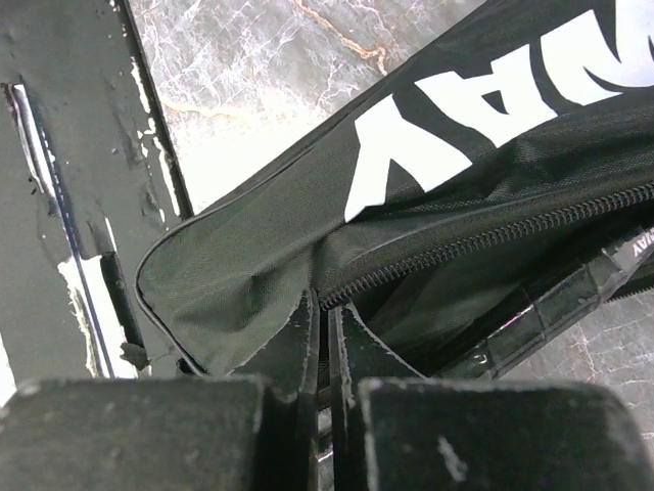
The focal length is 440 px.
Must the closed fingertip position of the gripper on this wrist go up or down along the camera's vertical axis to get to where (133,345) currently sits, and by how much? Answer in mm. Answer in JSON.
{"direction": "down", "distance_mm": 34}

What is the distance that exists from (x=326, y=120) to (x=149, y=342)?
0.14 metres

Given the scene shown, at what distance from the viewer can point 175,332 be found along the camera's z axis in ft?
0.62

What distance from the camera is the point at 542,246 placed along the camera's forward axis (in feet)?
0.53

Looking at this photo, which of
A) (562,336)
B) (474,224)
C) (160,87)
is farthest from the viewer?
(160,87)

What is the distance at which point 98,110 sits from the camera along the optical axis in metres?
0.23

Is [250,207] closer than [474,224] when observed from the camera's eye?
No

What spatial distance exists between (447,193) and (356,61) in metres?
0.10

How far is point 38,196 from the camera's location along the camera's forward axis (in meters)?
0.23

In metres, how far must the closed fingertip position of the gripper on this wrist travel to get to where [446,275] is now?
0.05

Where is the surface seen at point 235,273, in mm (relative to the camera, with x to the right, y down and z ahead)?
(-36, 11, 174)

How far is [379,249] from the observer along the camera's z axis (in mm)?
127

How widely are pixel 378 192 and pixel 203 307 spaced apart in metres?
0.09

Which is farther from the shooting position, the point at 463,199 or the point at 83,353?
the point at 83,353

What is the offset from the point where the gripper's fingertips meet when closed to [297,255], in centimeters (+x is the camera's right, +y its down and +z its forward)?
(-1.0, -1.4, 1.2)

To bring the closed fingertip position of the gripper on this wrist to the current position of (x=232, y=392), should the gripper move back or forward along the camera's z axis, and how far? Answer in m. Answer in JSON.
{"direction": "back", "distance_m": 0.116}

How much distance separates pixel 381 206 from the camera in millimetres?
149

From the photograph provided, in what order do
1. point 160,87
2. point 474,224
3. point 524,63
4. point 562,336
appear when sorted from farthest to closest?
point 160,87
point 562,336
point 524,63
point 474,224

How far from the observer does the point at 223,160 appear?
8.68 inches

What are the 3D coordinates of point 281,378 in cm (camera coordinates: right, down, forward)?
(-0.8, 2.3, 7.6)

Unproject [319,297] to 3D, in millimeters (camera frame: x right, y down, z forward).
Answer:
(-2, 15, 131)

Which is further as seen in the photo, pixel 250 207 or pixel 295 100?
pixel 295 100

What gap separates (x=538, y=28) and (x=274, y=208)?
125 millimetres

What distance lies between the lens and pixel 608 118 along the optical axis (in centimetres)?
13.7

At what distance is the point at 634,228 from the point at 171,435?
152 millimetres

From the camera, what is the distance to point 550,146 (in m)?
0.14

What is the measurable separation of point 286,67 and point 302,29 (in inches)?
0.78
